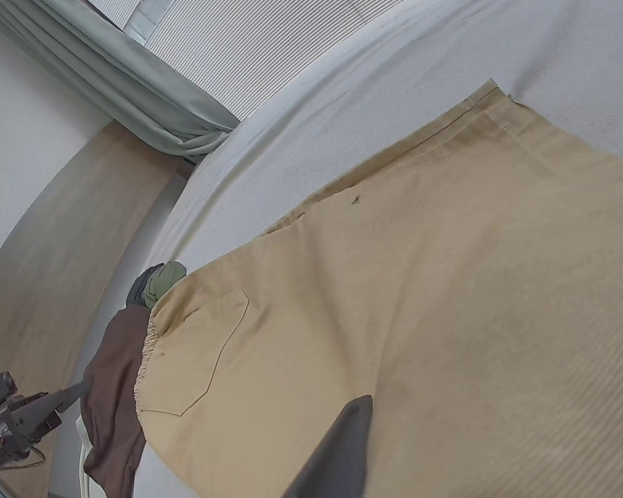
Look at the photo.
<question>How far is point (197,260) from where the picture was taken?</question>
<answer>51.1 centimeters.</answer>
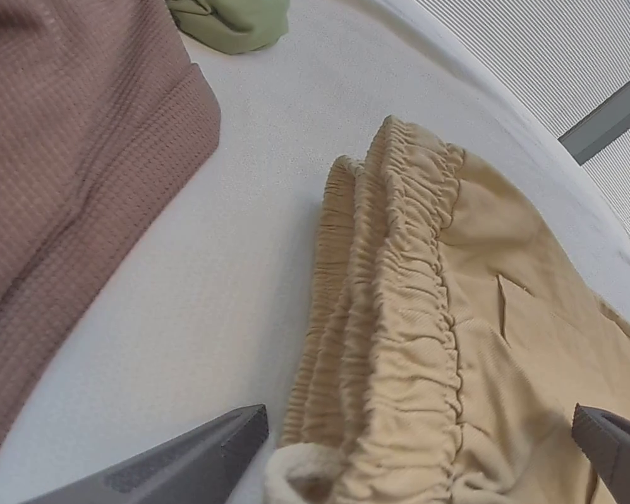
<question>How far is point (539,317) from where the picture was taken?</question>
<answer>13.6 centimeters.</answer>
